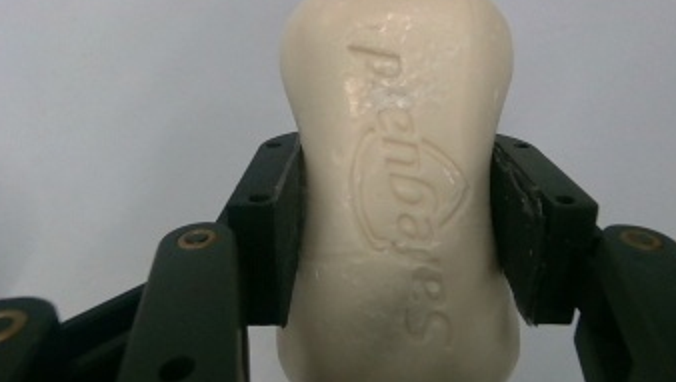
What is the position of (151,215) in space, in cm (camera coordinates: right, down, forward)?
(-7.7, 1.0, 18.5)

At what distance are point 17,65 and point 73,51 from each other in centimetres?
2.5

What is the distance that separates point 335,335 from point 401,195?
2.8 centimetres

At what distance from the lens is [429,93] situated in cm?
7.5

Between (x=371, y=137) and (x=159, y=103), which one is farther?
(x=159, y=103)

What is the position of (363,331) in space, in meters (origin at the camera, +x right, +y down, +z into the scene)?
(0.005, 0.025, 0.077)

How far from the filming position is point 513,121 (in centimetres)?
17.3

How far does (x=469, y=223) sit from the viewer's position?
0.080 m

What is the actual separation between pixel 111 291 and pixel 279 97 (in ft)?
0.344

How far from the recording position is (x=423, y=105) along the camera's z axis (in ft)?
0.247

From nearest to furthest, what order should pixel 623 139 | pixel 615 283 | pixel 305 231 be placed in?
pixel 615 283 < pixel 305 231 < pixel 623 139

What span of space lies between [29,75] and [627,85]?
0.259 meters

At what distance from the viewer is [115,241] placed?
0.185 m

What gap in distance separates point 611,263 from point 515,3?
0.153 metres

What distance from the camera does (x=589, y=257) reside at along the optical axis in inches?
2.75

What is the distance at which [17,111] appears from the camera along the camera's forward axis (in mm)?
196

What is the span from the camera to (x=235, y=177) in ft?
0.601

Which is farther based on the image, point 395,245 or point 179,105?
point 179,105

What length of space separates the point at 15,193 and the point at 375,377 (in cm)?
18.6

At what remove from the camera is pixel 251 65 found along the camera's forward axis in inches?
7.44

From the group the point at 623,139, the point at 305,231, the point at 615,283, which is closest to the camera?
the point at 615,283

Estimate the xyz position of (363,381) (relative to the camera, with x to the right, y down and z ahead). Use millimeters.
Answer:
(5, 34, 79)
